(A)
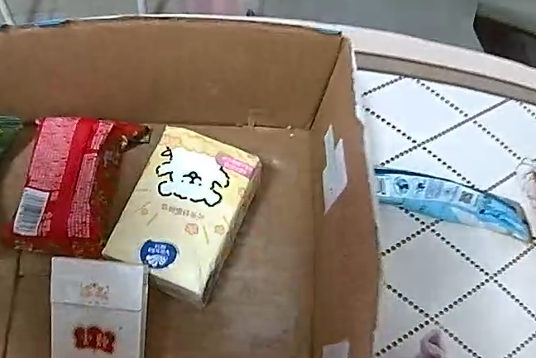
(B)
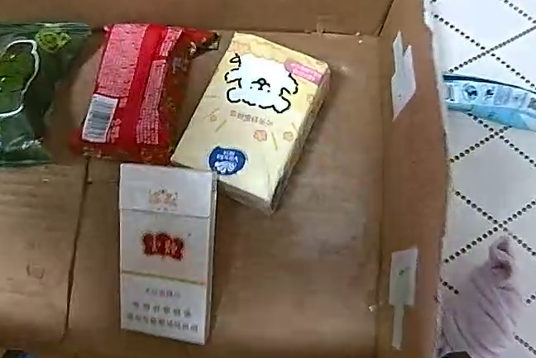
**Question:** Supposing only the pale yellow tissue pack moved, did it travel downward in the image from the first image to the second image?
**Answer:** no

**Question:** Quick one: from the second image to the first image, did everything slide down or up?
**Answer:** down

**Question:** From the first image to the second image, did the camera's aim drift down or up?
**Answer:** down

